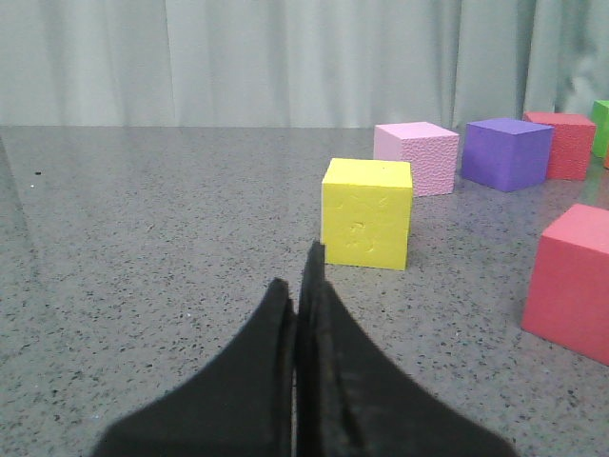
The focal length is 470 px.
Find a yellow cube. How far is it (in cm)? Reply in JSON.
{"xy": [368, 214], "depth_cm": 31.7}
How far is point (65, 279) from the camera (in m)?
0.32
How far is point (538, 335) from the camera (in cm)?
25.9
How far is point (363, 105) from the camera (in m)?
0.75
